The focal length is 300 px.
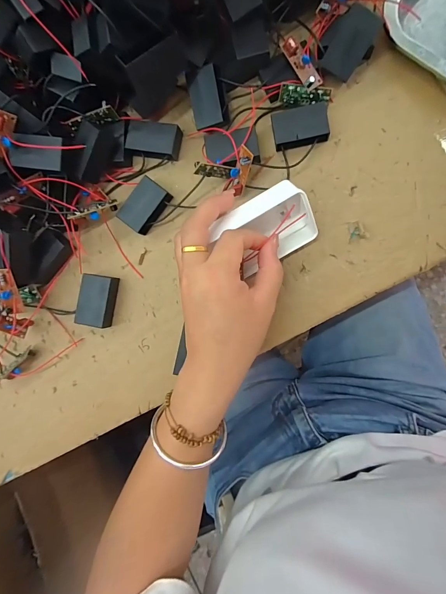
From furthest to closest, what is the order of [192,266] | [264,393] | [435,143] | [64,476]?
[64,476], [264,393], [435,143], [192,266]

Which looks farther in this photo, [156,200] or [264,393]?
[264,393]

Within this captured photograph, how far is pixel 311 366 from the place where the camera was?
0.49 m

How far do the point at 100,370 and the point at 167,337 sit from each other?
0.07 metres

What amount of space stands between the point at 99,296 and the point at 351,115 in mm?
284

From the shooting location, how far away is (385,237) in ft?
0.83

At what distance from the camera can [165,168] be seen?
0.951 feet

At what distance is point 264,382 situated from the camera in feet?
1.47

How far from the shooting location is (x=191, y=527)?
278 millimetres

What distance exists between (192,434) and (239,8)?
1.083ft

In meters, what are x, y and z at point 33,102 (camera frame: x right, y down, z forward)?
(-0.167, -0.173, 0.264)

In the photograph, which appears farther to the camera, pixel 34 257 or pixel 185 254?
pixel 34 257

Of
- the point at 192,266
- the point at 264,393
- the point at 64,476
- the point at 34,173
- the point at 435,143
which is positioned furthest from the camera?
the point at 64,476

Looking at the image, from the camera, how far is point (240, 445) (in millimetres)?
420

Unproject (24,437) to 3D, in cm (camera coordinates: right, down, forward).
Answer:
(-19.8, 13.9, 33.2)

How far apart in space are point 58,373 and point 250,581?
23.7cm

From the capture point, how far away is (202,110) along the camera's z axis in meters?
0.26

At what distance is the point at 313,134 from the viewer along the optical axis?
0.25 m

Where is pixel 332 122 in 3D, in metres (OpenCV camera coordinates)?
(0.100, -0.160, 0.258)

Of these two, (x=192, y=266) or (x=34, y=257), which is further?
(x=34, y=257)

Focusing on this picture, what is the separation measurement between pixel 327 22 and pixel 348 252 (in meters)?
0.20

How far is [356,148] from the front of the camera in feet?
0.84
